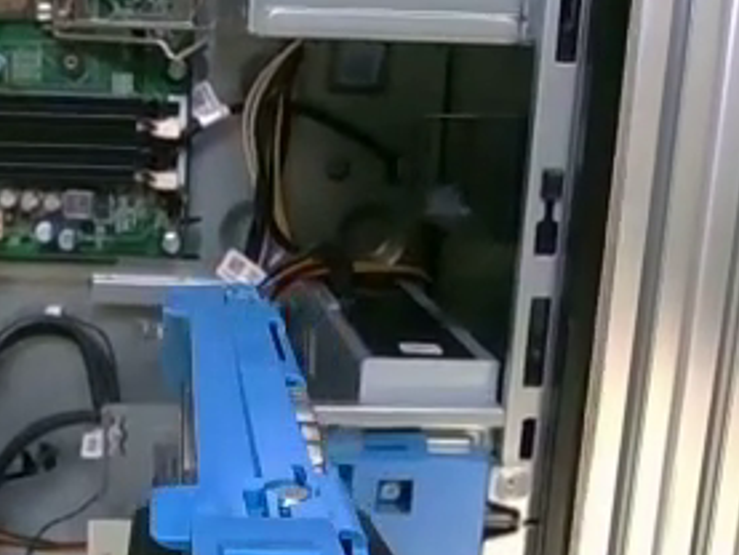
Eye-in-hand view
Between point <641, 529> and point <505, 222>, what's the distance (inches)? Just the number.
10.6
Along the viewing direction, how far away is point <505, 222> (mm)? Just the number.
313
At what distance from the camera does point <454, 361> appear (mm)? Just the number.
319
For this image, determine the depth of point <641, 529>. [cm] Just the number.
52.8
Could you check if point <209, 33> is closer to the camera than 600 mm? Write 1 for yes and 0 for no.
1
